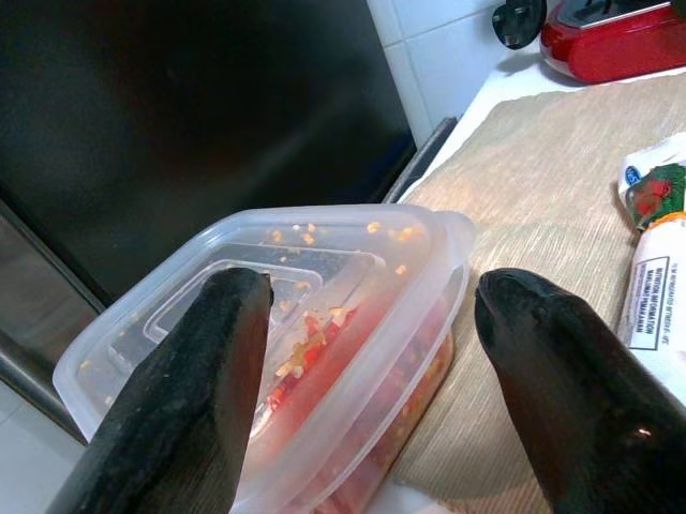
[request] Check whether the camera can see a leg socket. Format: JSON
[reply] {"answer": false}
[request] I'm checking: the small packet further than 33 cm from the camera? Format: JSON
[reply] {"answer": false}
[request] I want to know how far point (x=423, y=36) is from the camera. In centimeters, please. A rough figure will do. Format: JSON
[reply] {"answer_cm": 58}
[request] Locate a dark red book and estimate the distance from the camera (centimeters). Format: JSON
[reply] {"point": null, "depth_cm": null}
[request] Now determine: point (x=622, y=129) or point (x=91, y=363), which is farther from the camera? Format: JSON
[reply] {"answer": "point (x=622, y=129)"}
